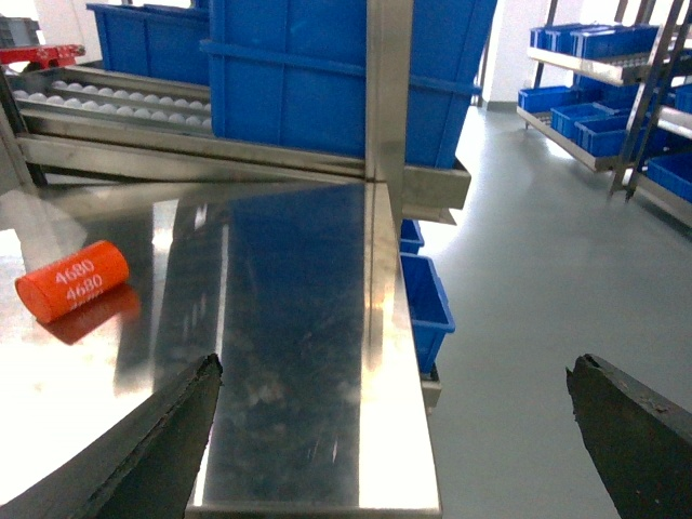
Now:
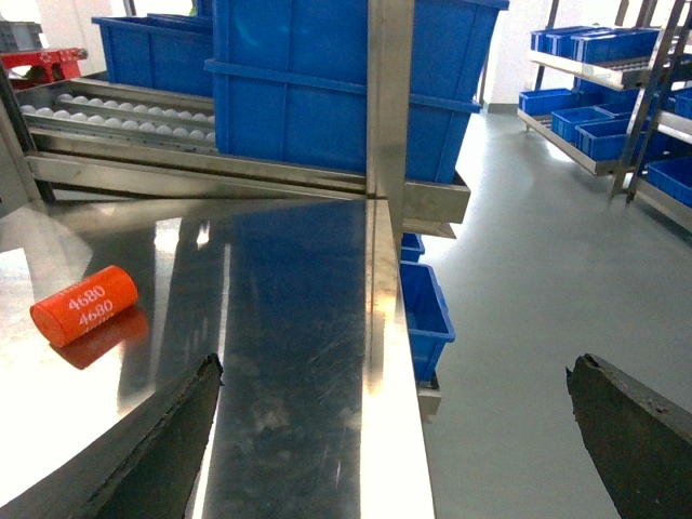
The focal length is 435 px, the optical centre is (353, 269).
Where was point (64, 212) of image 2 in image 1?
[56, 195]
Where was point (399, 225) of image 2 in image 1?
[398, 210]
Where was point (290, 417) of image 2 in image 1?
[285, 391]
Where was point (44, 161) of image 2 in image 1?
[36, 143]
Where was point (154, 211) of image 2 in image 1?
[148, 194]
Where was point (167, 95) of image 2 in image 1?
[162, 83]
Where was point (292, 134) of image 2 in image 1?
[289, 118]
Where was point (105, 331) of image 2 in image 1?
[94, 307]
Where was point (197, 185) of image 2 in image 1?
[193, 168]
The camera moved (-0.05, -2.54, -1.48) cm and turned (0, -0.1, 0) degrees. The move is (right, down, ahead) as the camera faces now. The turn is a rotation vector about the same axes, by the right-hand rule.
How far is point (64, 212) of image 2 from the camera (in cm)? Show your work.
Same point in image 1: (56, 195)
Lens distortion: small
Without the rotation = (56, 195) rotated by (0, 0.1, 0) degrees = (57, 195)
Shift in y = 195 − 212 = -17 px
Pixels from centre = 195 − 269 = -74 px
Depth = (focal length × move down − pixels from centre × move ahead) / shift = (435 × (-2.54) − (-74) × (-1.48)) / (-17) = (-1104.9 − 109.52) / (-17) = -1214.42 / (-17) = 71.4 cm
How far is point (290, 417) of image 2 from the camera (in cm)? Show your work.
Same point in image 1: (285, 391)
Lens distortion: small
Without the rotation = (285, 391) rotated by (0, 0.1, 0) degrees = (286, 391)
Shift in y = 391 − 417 = -26 px
Pixels from centre = 391 − 269 = 122 px
Depth = (focal length × move down − pixels from centre × move ahead) / shift = (435 × (-2.54) − 122 × (-1.48)) / (-26) = (-1104.9 − (-180.56)) / (-26) = -924.34 / (-26) = 35.6 cm
